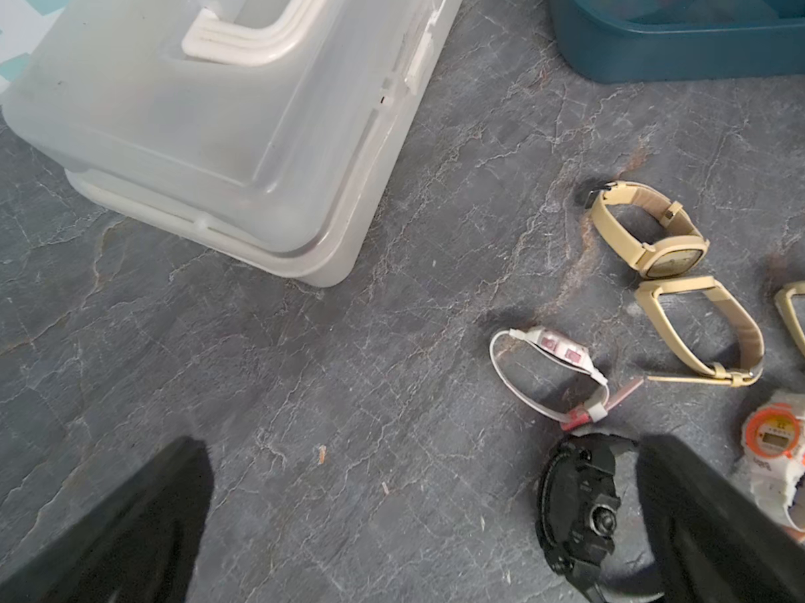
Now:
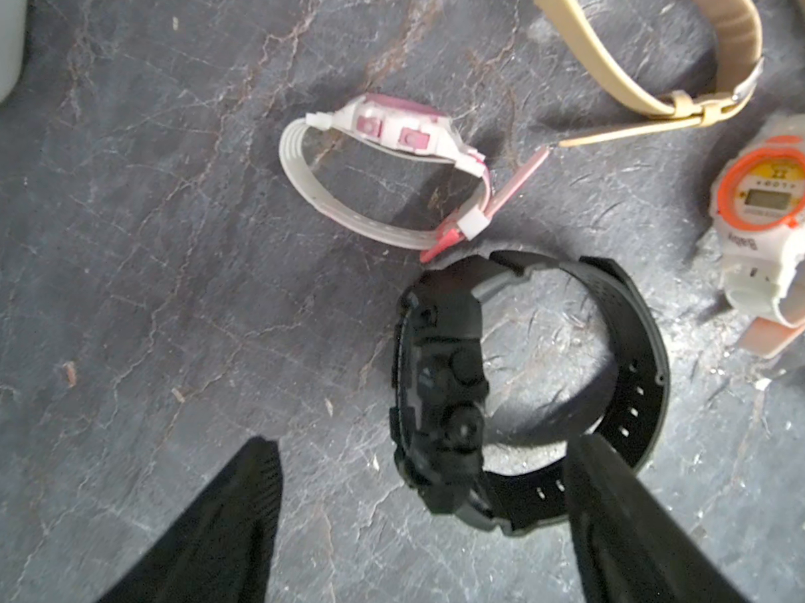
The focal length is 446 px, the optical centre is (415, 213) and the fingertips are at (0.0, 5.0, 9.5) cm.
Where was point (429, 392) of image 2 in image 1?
[587, 495]
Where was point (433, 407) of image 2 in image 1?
[589, 505]
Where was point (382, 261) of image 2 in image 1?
[530, 427]
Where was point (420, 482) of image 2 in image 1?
[567, 563]
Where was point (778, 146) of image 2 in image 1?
[779, 408]
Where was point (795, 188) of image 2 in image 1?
[790, 435]
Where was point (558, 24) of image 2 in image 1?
[647, 311]
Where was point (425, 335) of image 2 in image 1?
[582, 464]
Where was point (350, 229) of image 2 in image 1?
[520, 400]
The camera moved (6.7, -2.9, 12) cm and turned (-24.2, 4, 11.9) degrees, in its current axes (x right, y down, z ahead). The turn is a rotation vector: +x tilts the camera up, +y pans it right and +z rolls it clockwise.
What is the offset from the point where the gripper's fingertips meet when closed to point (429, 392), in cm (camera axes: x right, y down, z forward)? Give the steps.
Match in image 1: (587, 495)
Lens distortion: small, but non-square pixels can throw off triangulation
Estimated depth ≈ 10.3 cm
Right of the camera ≈ 0.3 cm
Down from the camera ≈ 3.9 cm
From the fingertips = (right, down, depth) − fingertips = (0.3, 3.9, 10.3) − (0.0, 5.0, 9.5) = (0.3, -1.1, 0.8) cm
Between the fingers? maybe
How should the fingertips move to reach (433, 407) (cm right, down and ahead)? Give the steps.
Match in image 1: (589, 505)
Lens distortion: small, but non-square pixels can throw off triangulation
Estimated depth ≈ 10.3 cm
Right of the camera ≈ 0.4 cm
Down from the camera ≈ 4.2 cm
From the fingertips = (right, down, depth) − fingertips = (0.4, 4.2, 10.3) − (0.0, 5.0, 9.5) = (0.4, -0.8, 0.8) cm
Between the fingers? maybe
